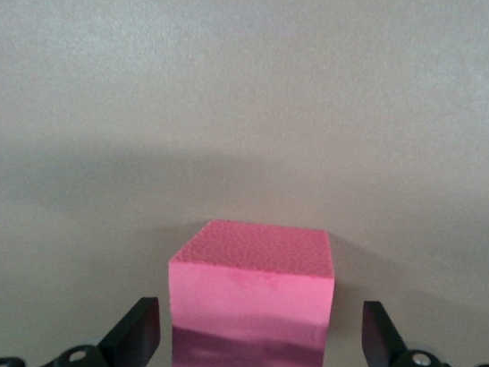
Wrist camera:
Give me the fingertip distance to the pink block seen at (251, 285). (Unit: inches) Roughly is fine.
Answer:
Approx. 2 in
